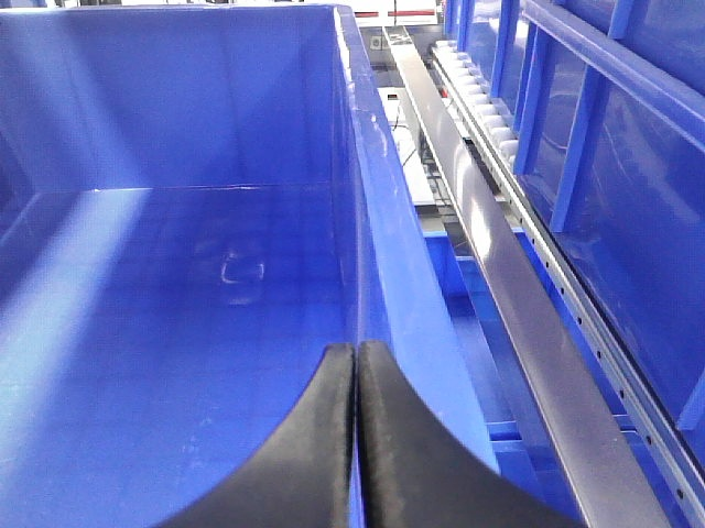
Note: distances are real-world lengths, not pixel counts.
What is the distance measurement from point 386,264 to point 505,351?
8.32 inches

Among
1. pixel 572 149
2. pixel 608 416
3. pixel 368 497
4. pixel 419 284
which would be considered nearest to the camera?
pixel 368 497

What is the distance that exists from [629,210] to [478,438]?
0.295 m

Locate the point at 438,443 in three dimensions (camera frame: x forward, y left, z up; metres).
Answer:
(0.077, -0.012, -0.028)

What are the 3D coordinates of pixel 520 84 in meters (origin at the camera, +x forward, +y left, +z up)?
(0.569, -0.176, 0.170)

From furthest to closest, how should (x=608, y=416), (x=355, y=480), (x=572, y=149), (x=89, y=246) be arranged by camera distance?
(x=89, y=246) > (x=572, y=149) > (x=608, y=416) > (x=355, y=480)

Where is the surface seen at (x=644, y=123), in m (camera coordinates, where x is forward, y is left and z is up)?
(0.338, -0.181, 0.077)

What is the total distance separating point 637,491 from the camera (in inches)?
10.37

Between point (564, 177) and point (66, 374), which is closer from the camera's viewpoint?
point (66, 374)

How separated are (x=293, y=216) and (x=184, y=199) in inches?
4.36

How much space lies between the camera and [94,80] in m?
0.474

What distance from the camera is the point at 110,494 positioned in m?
0.283

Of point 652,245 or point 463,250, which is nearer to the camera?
point 652,245

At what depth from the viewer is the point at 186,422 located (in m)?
0.319

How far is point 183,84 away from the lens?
481 millimetres

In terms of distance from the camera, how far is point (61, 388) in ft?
1.116

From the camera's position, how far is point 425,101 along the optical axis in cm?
69.5

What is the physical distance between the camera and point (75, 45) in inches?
17.93

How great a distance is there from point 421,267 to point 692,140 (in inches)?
7.12

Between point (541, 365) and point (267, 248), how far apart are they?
23.8cm

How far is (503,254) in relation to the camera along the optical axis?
42.0cm

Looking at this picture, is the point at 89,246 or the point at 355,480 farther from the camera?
the point at 89,246
